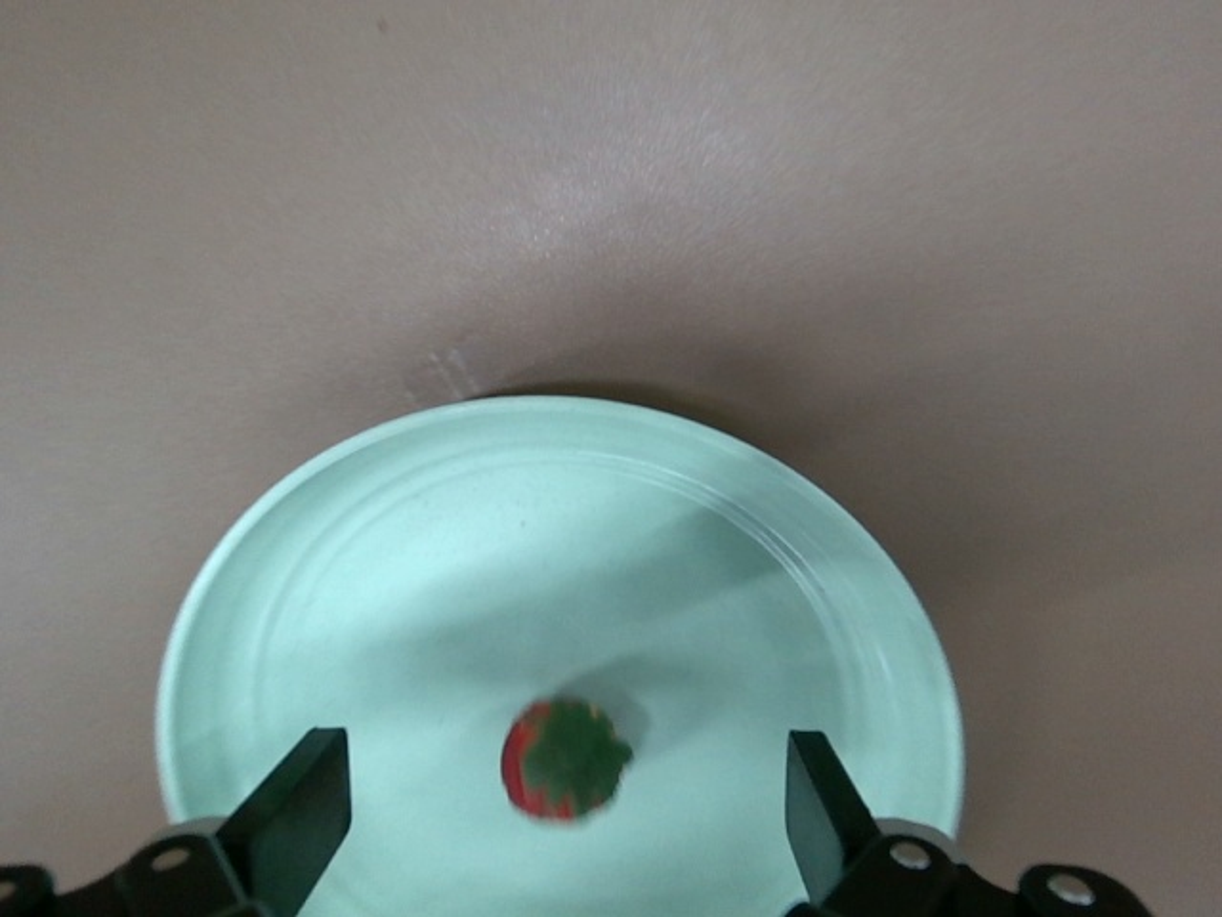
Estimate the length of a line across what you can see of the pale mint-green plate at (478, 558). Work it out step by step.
Real span ≈ 18.4 cm
Edge pixels: (167, 657), (942, 657)
Span in the image = 942 − 167 = 775 px
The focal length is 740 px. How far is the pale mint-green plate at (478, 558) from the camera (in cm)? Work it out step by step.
Distance = focal length × real span / span in the image = 740 × 18.4 / 775 = 17.6 cm
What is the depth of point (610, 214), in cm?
17.3
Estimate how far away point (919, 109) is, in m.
0.164
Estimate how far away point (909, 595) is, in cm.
16.8
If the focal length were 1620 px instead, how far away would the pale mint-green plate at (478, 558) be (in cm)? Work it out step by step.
Distance = focal length × real span / span in the image = 1620 × 18.4 / 775 = 38.5 cm
